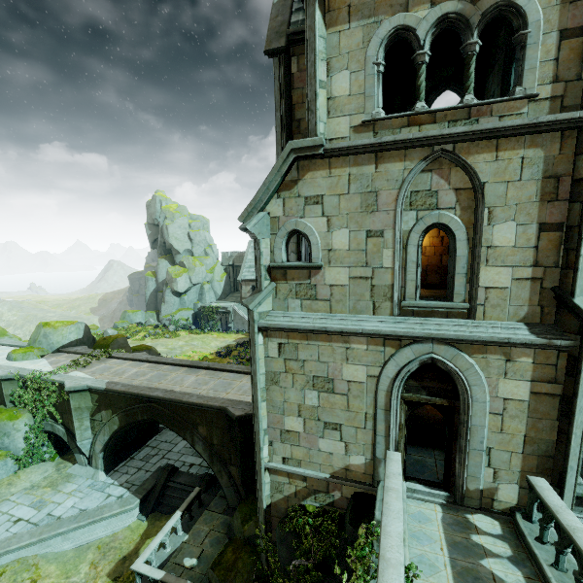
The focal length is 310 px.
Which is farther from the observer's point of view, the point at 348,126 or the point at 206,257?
the point at 206,257

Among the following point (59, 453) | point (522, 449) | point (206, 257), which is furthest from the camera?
point (206, 257)

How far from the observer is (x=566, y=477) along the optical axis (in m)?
6.82

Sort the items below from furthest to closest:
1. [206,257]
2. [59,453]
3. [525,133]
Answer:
[206,257]
[59,453]
[525,133]

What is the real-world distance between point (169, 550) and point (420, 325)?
12.7 m

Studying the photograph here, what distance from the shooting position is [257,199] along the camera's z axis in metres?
8.33

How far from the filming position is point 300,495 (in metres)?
9.43

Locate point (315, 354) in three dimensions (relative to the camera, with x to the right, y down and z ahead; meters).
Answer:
(0.66, 1.74, 8.58)

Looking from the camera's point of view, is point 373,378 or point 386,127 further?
point 373,378

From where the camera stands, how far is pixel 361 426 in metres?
8.45

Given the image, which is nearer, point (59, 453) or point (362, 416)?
point (362, 416)

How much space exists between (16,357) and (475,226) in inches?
998

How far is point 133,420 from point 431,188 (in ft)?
50.7

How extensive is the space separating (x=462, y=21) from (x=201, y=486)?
1881cm

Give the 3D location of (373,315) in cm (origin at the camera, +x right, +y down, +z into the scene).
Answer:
(215, 63, 812)

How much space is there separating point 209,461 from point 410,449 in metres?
8.54

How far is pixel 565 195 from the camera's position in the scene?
6.49 m

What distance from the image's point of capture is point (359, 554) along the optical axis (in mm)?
6043

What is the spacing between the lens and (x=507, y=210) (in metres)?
6.85

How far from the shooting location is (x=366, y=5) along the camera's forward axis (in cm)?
717

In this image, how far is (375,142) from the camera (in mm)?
7359

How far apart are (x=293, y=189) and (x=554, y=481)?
939 centimetres

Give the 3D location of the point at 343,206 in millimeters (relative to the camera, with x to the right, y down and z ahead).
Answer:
(1326, -2158, 7968)
